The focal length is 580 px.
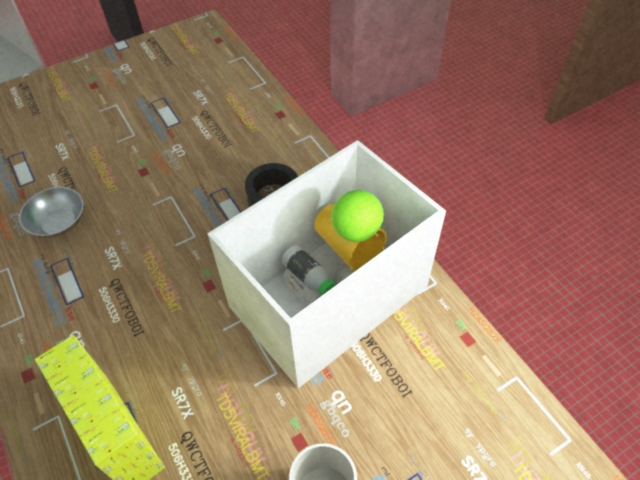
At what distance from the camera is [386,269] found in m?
0.881

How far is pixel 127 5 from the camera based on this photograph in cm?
226.0

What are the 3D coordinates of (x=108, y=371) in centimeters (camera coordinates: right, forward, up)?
(-35.5, 98.2, -22.1)

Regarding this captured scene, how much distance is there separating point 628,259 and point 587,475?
1.415 metres

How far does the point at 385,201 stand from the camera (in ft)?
3.295

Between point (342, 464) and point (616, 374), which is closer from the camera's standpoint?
point (342, 464)

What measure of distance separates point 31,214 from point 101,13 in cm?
224.9

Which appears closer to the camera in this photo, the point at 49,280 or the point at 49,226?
the point at 49,280

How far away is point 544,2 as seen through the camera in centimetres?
300.4

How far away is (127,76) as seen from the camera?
143.7 centimetres

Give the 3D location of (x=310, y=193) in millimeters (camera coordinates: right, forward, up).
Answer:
(-16, 977, 78)

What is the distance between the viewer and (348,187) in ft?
3.436

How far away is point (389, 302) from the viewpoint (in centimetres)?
98.6

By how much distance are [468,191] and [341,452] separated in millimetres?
1649

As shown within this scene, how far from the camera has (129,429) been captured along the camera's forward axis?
0.764 meters

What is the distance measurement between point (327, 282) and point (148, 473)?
0.396 meters

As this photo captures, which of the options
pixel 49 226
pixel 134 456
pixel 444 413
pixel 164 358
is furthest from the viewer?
pixel 49 226
